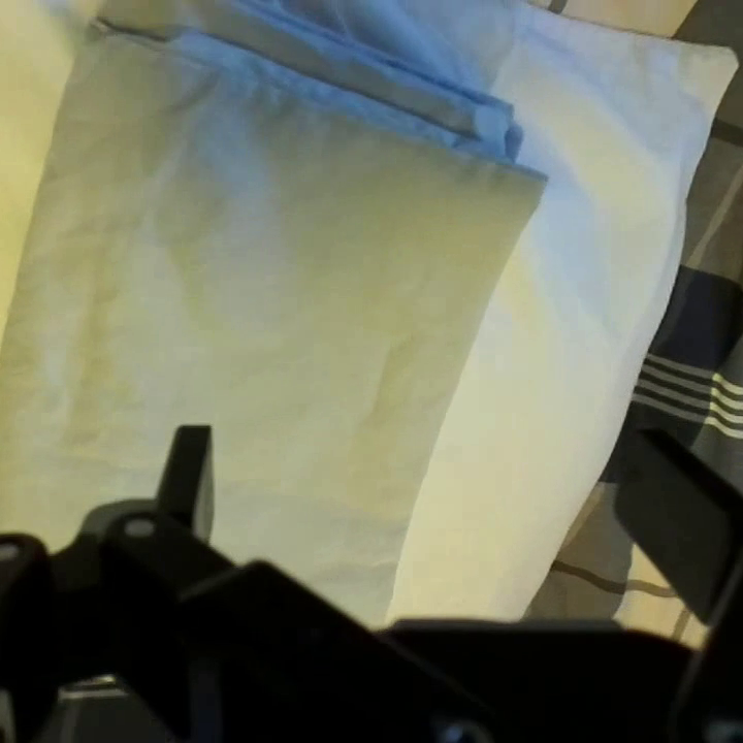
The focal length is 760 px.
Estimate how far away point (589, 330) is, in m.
0.390
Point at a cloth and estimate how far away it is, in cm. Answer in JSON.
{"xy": [261, 199], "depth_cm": 30.9}
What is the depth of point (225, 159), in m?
0.302
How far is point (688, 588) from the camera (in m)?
0.134
